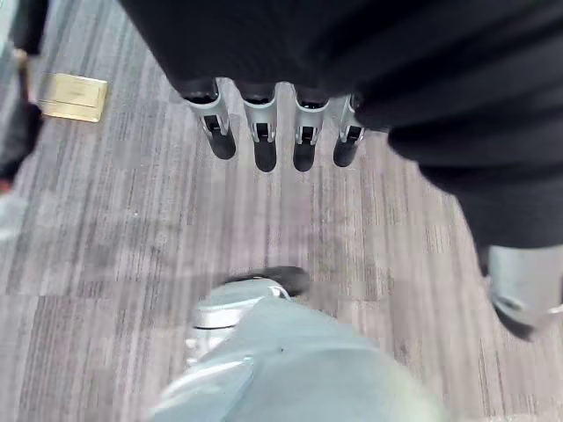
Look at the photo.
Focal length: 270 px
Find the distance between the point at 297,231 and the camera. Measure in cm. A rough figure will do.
63 cm
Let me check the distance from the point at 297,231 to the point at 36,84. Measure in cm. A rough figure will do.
64 cm
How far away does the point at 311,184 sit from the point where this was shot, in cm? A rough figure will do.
67 cm
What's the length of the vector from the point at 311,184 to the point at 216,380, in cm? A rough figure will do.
56 cm
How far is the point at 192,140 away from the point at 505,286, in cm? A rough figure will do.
65 cm
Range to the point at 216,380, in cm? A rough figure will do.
15 cm
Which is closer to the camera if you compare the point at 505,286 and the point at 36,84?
the point at 505,286
